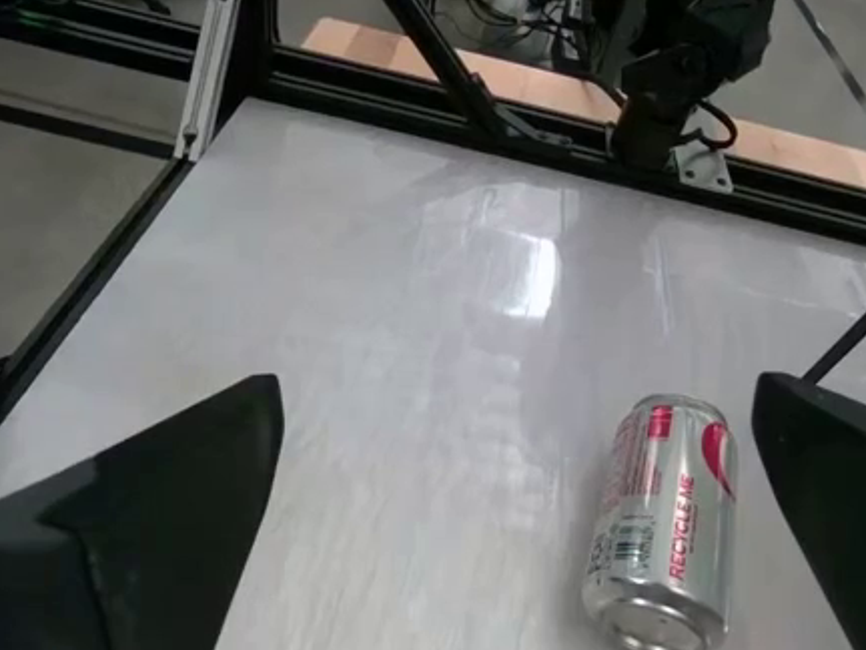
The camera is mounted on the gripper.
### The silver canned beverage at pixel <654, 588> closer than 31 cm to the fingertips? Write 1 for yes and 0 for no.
1

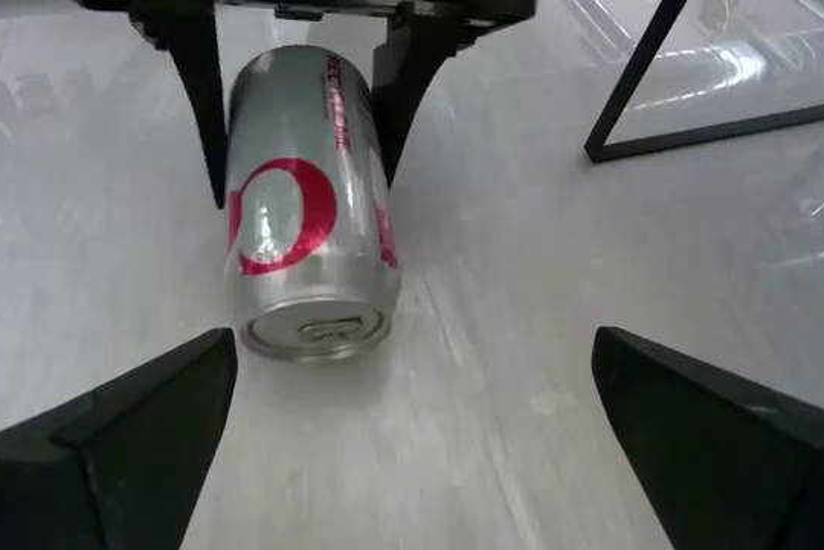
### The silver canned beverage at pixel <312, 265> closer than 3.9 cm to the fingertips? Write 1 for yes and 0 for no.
0

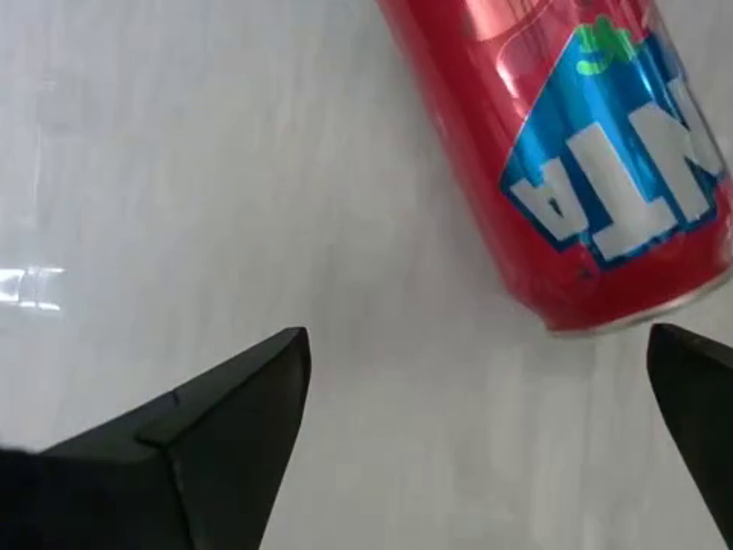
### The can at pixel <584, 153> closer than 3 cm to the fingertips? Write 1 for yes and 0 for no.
0

